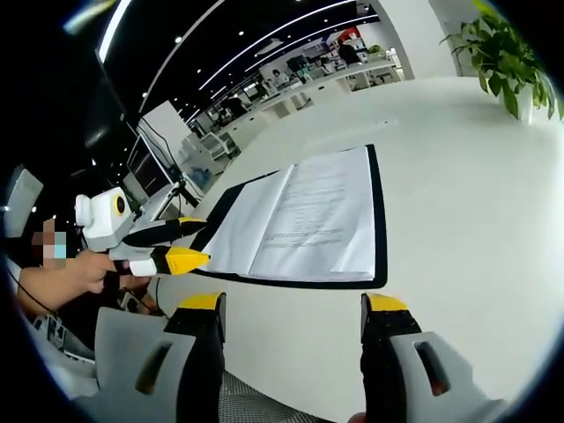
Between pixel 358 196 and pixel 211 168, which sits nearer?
pixel 358 196

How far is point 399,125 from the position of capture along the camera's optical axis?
14.61 inches

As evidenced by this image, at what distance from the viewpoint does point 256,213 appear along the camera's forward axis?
390 millimetres

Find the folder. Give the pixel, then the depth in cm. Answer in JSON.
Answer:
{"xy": [308, 221], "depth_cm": 28.8}

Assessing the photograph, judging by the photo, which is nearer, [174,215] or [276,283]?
[276,283]

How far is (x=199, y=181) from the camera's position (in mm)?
3676

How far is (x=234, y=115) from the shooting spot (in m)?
4.262

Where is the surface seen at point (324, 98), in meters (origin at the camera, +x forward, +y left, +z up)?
(2.003, -0.447, 1.488)

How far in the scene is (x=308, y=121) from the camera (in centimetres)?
73.9

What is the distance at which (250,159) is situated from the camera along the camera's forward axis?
29.04 inches

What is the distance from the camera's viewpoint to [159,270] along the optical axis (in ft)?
0.532

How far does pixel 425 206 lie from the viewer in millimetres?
205

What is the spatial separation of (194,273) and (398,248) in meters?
0.402

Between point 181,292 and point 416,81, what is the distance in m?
1.242

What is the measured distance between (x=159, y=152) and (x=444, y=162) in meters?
0.806

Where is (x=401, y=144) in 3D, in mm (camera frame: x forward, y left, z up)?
(318, -233, 146)

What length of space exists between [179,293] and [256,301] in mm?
242

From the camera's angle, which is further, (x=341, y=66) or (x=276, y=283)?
(x=341, y=66)
